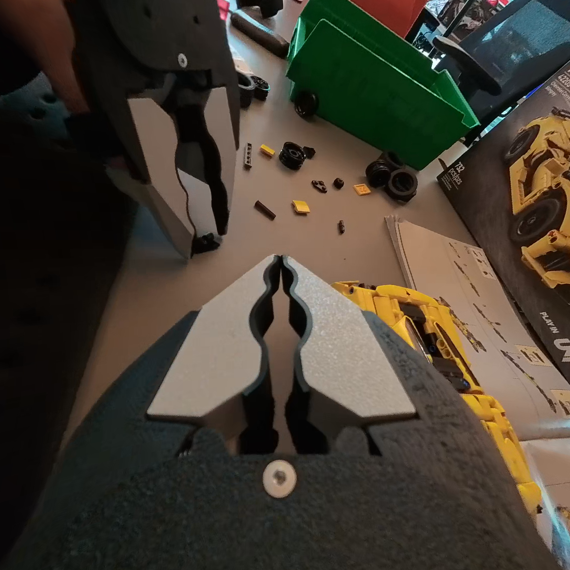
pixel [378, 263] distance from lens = 31.6 centimetres.
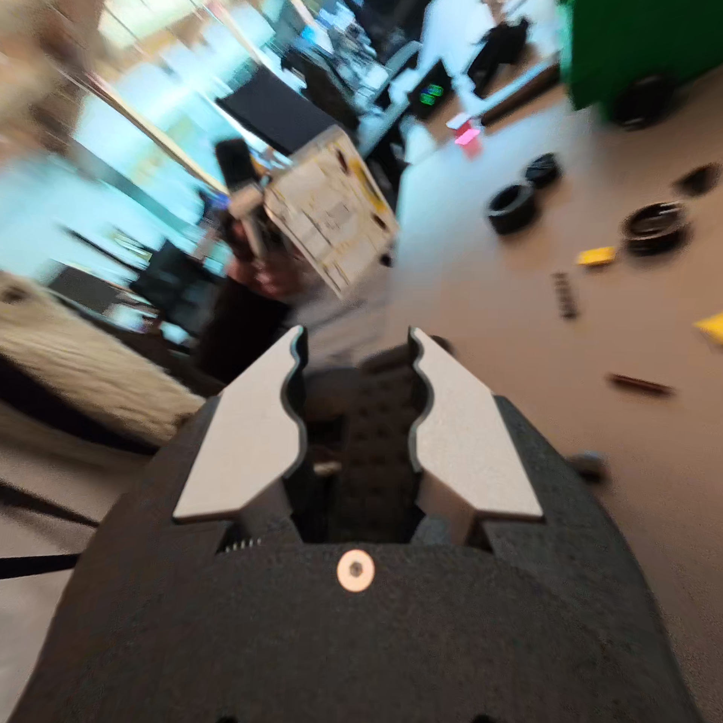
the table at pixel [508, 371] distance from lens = 21.6 centimetres.
